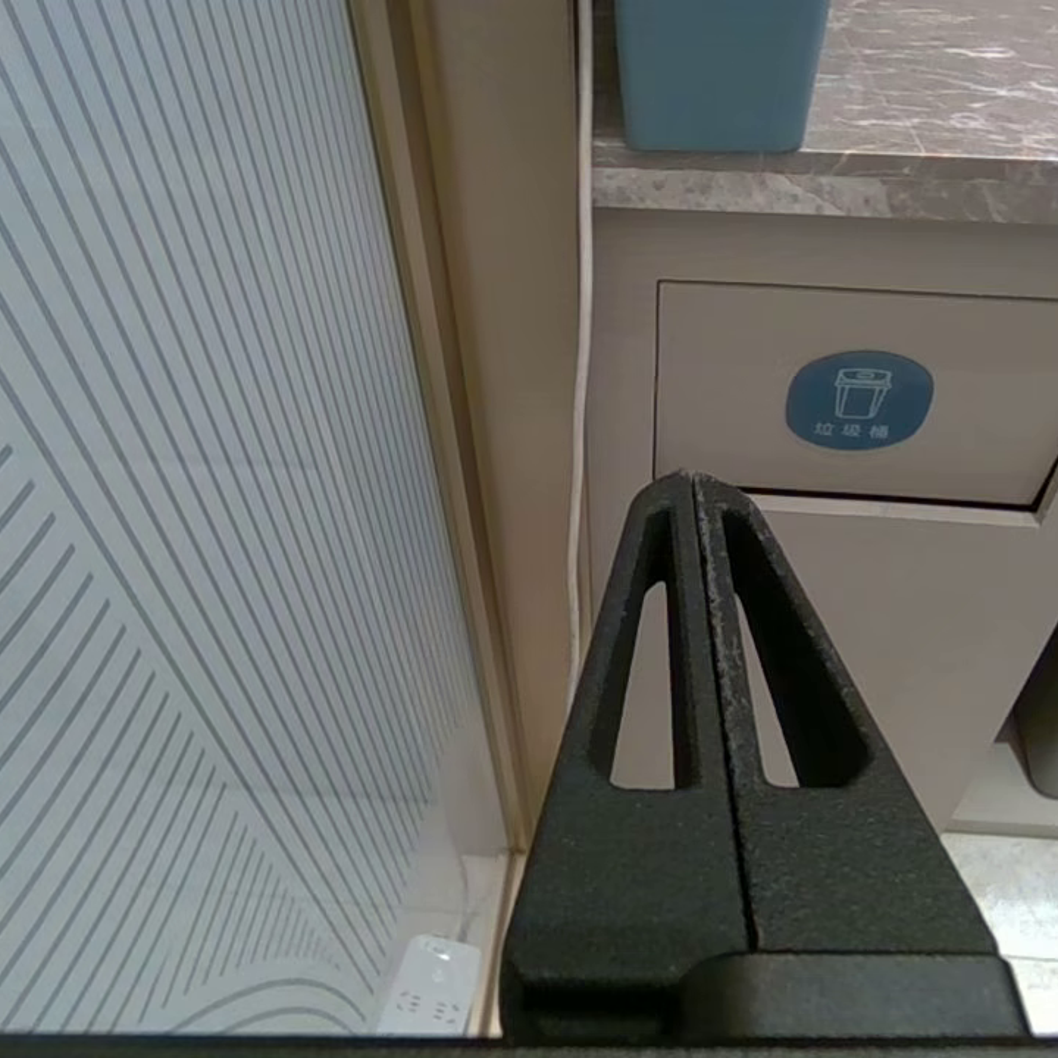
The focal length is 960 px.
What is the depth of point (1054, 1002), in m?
1.031
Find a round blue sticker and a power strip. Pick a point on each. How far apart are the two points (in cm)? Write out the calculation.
Round blue sticker: at (860, 394), depth ≈ 67.8 cm
Power strip: at (435, 982), depth ≈ 71.3 cm
Offset in the image plane ≈ 53.1 cm
Depth offset = 71.3 - 67.8 = 3.5 cm
Straight-line distance = sqrt(offset in the image plane^2 + depth offset^2) = sqrt(53.1^2 + 3.5^2) = 53.2 cm
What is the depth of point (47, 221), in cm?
23.2
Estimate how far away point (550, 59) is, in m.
0.458
